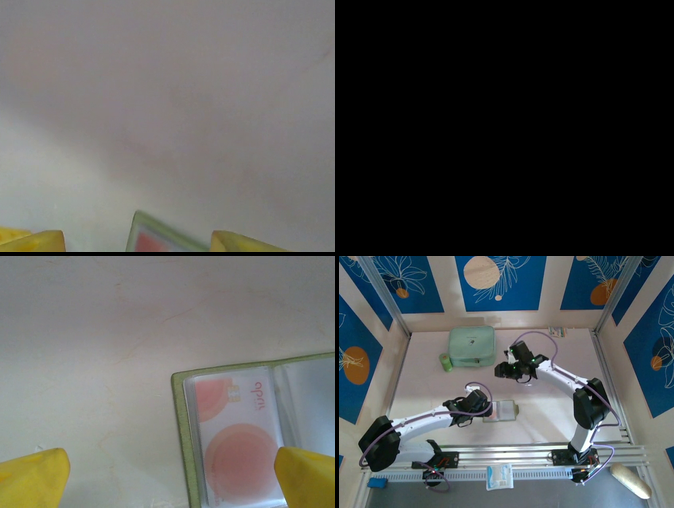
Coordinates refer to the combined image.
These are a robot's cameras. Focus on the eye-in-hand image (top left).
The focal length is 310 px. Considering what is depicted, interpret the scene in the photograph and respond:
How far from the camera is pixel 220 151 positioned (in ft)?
0.699

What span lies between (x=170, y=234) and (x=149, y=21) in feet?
0.526

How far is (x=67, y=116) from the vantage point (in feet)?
0.961

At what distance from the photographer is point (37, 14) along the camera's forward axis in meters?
0.314

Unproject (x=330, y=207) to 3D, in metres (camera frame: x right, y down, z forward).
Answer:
(0.089, 0.045, 0.180)

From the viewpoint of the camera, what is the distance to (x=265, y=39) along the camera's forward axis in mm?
196

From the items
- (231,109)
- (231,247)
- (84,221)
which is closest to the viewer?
(231,247)

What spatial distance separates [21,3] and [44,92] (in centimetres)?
10.7

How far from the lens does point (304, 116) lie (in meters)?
0.186

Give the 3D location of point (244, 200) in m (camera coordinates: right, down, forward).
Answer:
(0.049, 0.048, 0.205)

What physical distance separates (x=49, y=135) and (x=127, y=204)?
0.115m

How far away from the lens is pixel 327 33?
7.08 inches

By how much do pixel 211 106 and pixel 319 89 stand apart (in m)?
0.064

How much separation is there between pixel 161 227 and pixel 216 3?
0.536 feet

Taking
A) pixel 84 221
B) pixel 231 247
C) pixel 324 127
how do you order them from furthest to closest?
pixel 84 221
pixel 324 127
pixel 231 247

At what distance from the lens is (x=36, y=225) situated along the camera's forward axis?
12.76 inches

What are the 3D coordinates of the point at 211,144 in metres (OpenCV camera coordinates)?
(0.029, 0.012, 0.216)

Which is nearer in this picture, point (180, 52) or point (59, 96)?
point (180, 52)

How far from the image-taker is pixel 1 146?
1.169 feet

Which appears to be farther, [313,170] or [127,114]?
[127,114]

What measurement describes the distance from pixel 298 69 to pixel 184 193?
0.360ft

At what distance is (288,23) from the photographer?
0.623ft

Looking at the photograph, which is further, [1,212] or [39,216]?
[1,212]
